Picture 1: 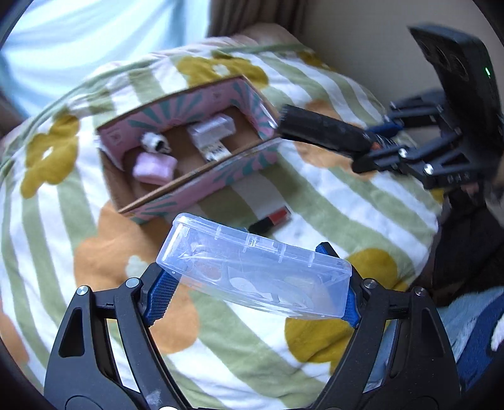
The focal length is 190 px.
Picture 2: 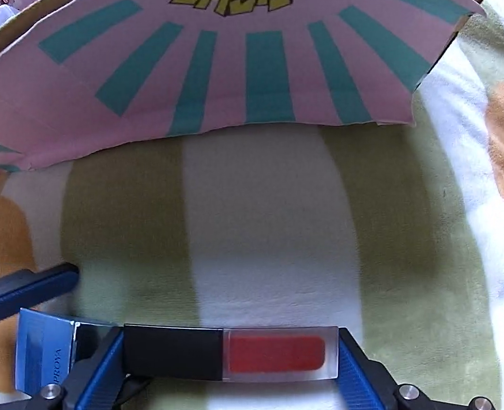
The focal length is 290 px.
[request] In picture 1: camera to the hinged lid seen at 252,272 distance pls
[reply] That's 8 centimeters.
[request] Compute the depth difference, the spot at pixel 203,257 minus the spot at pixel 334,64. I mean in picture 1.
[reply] Approximately -73 centimeters.
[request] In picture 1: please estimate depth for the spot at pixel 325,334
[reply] About 22 centimeters.
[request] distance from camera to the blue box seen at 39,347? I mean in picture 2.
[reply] It's about 8 centimeters away.
